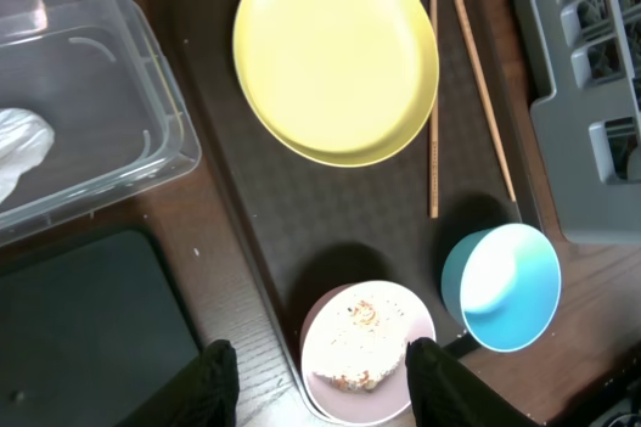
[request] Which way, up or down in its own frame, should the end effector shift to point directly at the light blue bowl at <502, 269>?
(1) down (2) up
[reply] 1
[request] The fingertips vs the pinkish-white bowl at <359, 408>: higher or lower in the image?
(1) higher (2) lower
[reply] 1
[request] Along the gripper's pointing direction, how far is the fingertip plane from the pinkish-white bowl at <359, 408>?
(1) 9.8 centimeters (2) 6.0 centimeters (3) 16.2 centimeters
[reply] 3
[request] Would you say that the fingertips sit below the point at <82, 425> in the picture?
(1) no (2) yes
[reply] 1
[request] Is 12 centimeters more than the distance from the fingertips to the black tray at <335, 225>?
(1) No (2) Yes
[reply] 1
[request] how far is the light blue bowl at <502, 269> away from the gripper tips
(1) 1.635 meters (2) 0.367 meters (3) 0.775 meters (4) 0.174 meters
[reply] 2
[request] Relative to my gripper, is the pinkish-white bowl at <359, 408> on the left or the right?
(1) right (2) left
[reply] 1
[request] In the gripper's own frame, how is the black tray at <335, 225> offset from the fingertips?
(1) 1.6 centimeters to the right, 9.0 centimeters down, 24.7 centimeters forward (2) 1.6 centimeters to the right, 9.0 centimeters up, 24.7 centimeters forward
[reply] 1
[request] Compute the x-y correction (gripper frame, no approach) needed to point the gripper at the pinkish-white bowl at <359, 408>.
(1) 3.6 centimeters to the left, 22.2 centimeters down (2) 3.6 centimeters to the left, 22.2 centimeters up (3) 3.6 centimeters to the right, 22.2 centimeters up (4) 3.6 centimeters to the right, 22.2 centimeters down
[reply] 4
